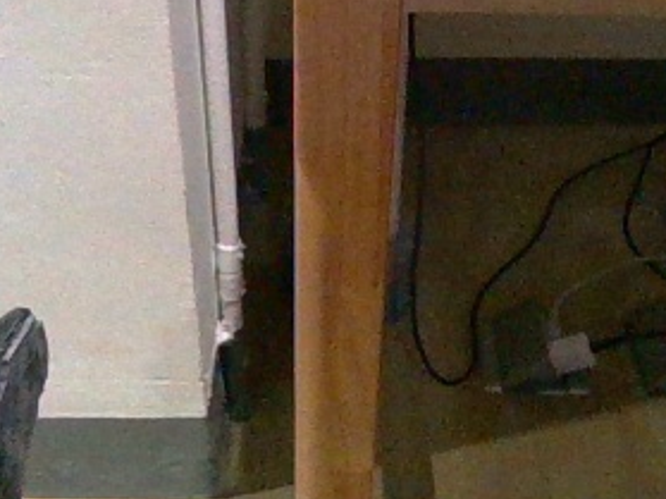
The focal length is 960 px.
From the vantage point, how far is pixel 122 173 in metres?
0.72

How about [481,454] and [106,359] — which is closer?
[106,359]

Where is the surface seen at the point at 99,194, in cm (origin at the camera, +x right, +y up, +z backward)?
(-18.0, 4.3, -73.3)

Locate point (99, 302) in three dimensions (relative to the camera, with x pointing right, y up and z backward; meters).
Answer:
(-0.194, -0.042, -0.798)

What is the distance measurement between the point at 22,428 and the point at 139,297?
2.335 ft

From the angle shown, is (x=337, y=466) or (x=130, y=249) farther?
(x=130, y=249)

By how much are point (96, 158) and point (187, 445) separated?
319 millimetres

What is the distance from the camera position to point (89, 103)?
68.3 centimetres

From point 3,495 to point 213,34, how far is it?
0.67 metres

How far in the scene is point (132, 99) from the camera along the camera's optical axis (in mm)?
683

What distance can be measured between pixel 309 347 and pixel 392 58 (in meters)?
0.15

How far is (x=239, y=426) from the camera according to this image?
3.393 feet

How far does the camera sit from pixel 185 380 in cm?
85.8

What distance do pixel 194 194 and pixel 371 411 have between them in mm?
357

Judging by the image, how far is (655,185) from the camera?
1.42m

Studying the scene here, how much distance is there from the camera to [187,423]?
2.919 feet

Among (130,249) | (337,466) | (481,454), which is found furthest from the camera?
(481,454)

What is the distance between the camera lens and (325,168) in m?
0.37

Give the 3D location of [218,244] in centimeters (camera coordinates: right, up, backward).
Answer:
(-10.5, 0.6, -88.1)

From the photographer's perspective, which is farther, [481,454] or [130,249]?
[481,454]

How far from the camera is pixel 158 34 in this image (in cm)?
65.2

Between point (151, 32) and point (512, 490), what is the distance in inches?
23.13

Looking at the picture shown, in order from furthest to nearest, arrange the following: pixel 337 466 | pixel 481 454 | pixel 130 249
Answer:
pixel 481 454 → pixel 130 249 → pixel 337 466
